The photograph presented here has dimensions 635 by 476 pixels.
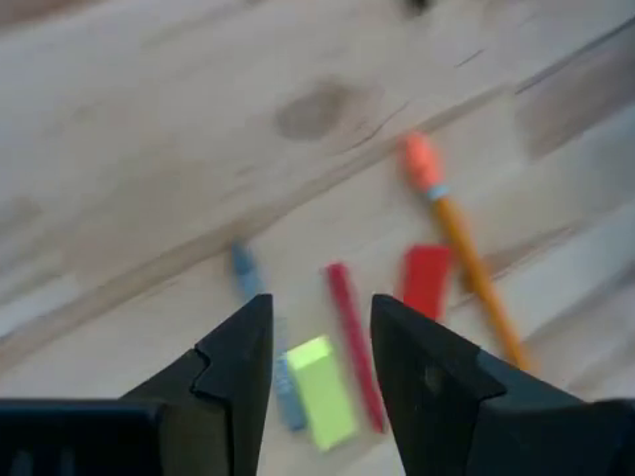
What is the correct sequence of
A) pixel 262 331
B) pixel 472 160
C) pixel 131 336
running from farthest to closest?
pixel 472 160 > pixel 131 336 > pixel 262 331

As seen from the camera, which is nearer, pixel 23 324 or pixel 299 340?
pixel 23 324

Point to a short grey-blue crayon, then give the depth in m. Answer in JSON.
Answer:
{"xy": [290, 401], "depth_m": 0.189}

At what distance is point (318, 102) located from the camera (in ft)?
0.586

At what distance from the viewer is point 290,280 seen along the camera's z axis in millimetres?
184

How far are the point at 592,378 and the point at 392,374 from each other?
24.1 centimetres

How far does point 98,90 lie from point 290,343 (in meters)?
0.125

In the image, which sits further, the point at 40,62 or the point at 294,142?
the point at 294,142

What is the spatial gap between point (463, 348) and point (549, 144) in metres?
0.194

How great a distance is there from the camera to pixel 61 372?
0.153 meters

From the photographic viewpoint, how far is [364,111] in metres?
0.187

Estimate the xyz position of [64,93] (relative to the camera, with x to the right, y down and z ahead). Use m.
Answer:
(-0.088, -0.050, 0.142)

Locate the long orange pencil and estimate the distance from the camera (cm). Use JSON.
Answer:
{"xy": [462, 245], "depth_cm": 21.1}

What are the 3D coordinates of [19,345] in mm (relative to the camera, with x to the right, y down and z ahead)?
(-108, 39, 146)

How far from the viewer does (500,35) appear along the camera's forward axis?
0.690 ft

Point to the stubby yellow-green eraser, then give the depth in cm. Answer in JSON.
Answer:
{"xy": [322, 388], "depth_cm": 19.1}

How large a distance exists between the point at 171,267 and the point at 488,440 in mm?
133

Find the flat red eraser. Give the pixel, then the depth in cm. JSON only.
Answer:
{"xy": [423, 279], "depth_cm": 20.7}

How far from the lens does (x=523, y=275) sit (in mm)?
236

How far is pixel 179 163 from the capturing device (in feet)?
0.526

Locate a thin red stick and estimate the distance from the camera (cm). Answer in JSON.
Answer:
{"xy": [356, 345], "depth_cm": 19.9}

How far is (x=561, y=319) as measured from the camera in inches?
9.91
